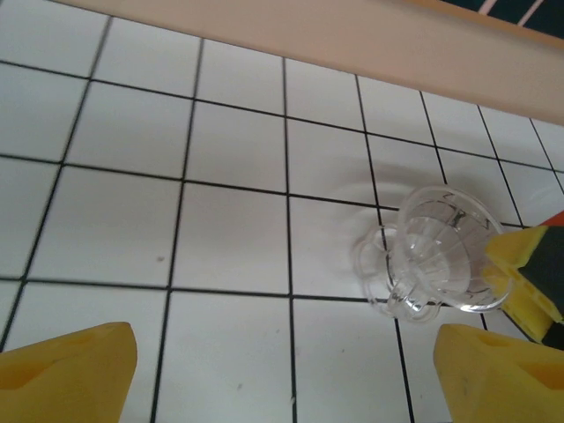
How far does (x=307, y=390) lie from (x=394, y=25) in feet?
1.305

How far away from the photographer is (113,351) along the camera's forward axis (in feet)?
0.272

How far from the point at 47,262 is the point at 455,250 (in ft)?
1.095

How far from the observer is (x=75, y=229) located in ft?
0.888

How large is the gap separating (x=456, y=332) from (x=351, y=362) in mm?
223

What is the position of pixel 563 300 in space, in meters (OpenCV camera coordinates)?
(0.160, 0.049, 0.195)

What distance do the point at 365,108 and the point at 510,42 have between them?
0.198m

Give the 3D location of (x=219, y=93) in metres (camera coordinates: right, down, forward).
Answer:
(-0.065, -0.129, 0.376)

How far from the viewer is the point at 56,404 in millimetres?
63

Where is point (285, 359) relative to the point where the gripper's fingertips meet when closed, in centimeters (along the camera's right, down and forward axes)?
(0.3, 8.0, 17.9)

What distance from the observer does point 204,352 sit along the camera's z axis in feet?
0.846

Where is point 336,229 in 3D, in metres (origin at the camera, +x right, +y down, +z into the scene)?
(0.054, 0.016, 0.340)

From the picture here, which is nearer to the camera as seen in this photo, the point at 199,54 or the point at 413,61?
the point at 199,54

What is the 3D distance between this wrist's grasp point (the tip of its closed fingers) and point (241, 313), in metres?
0.193

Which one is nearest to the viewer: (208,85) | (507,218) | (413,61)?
(208,85)

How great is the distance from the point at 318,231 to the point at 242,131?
13.0 cm

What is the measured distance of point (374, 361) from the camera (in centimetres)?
29.2

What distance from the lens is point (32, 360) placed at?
0.233ft

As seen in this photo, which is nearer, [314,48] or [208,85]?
[208,85]

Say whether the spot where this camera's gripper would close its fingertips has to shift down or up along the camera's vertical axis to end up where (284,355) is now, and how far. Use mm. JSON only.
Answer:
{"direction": "down", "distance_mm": 77}

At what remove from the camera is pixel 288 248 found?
1.040 feet

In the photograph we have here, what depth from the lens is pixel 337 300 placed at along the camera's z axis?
307 millimetres

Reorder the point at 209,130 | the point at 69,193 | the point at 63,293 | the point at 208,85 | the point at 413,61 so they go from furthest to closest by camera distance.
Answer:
the point at 413,61 → the point at 208,85 → the point at 209,130 → the point at 69,193 → the point at 63,293

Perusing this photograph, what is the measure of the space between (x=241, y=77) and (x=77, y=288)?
0.896ft

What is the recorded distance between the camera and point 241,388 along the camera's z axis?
25.4 centimetres

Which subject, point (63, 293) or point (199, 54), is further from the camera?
point (199, 54)

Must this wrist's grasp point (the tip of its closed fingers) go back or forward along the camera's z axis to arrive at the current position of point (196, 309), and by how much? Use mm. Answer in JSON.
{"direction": "forward", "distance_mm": 176}
